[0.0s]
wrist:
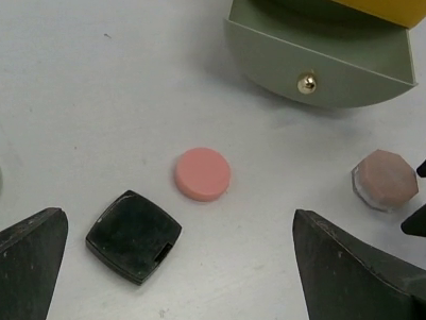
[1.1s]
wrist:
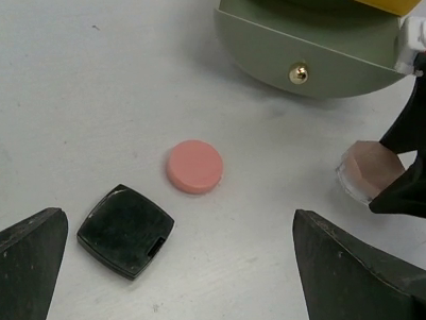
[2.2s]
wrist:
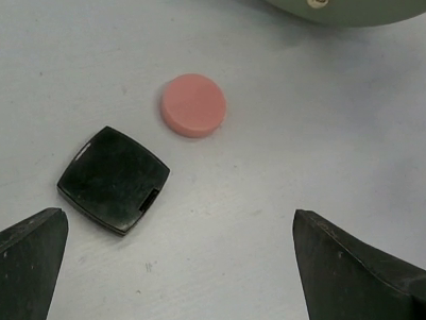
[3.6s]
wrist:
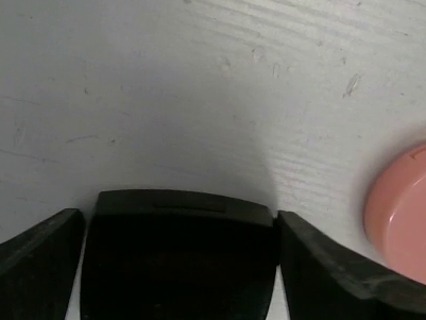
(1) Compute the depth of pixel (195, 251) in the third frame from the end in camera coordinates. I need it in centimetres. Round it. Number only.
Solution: 38
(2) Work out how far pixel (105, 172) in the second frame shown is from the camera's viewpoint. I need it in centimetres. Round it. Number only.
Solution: 40
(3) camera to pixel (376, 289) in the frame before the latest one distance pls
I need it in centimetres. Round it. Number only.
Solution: 8
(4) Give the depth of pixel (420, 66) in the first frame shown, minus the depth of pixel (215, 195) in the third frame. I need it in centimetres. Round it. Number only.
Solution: 29
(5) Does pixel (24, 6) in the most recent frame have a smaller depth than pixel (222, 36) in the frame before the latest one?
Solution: Yes.
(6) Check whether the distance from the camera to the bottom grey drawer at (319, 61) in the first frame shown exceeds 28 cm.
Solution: Yes.
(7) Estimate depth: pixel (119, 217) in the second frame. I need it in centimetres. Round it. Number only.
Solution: 36
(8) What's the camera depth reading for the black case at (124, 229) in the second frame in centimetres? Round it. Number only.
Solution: 35
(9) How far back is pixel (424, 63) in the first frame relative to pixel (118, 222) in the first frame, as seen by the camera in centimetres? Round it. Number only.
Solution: 28
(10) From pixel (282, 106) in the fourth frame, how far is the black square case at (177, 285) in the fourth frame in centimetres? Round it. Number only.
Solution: 7
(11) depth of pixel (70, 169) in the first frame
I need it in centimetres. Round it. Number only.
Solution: 40
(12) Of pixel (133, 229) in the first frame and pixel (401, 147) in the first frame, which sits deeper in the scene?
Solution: pixel (401, 147) in the first frame
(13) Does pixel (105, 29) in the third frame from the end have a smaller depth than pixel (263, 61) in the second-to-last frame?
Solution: No.
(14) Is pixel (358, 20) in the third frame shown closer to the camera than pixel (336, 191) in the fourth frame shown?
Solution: No.
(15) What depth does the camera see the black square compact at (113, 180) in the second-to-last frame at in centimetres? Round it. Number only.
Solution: 31
